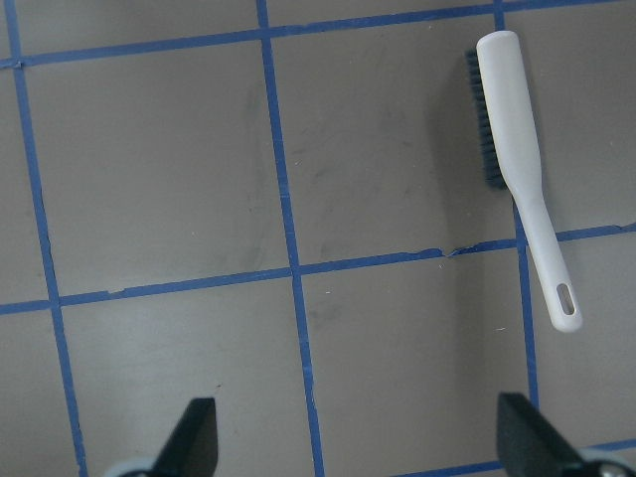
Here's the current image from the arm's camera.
Input: I need to know: is the spot at pixel 521,48 over 20 centimetres from the camera?
Output: yes
Input: Estimate the real-world distance between the spot at pixel 521,48 and the spot at pixel 457,288. (Unit: cm) Roughly is fine.
Output: 25
Input: Let me check the distance from the spot at pixel 439,238 to the spot at pixel 397,265. (Unit: cm) Roughly is fine.
Output: 5
Input: For the log: distance between the spot at pixel 618,312 and the spot at pixel 86,103? (Unit: cm) Roughly is fine.
Output: 59
Input: Camera distance of the spot at pixel 439,238? (Unit: cm) Roughly is fine.
Output: 48
Input: What is the distance between the camera and the spot at pixel 397,265? (Unit: cm) Roughly is fine.
Output: 48
Input: For this image, is the spot at pixel 86,103 less than 89 centimetres away from the camera?
Output: yes
Input: What distance is the spot at pixel 618,312 from the camera at? (Unit: cm) Roughly is fine.
Output: 49
